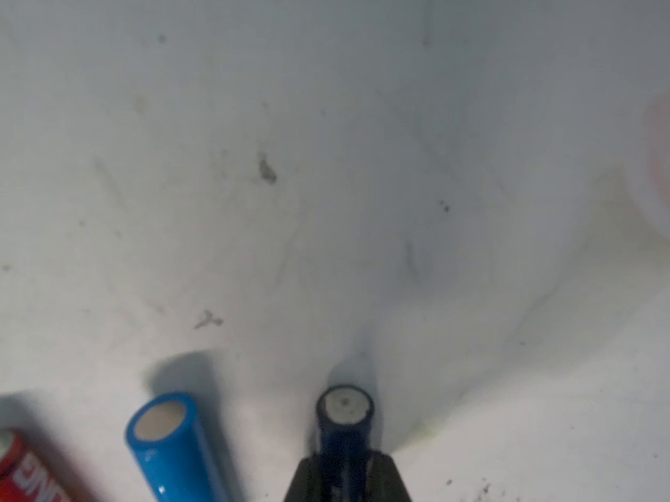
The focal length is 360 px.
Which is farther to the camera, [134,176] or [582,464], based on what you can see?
[582,464]

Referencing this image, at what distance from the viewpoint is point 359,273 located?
7.4 cm

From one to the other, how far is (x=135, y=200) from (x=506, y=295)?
0.255 ft

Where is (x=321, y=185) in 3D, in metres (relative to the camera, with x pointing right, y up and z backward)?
(-0.002, 0.011, -0.066)

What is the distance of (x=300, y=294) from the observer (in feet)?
0.243

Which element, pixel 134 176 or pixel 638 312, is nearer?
pixel 134 176

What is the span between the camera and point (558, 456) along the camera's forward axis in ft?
0.356

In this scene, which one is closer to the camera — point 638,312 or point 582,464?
point 638,312

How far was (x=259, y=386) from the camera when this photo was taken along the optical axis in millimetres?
83

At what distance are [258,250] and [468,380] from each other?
61 mm

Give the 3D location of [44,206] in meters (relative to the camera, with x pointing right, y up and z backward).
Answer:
(-0.049, 0.007, -0.061)

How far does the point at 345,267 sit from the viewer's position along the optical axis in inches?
2.88

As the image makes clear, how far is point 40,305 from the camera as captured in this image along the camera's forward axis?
6.8 centimetres

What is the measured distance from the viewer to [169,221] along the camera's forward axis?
0.065 metres

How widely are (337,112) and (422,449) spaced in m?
0.086

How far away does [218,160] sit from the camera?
0.062 metres

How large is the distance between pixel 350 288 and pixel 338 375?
2.2cm
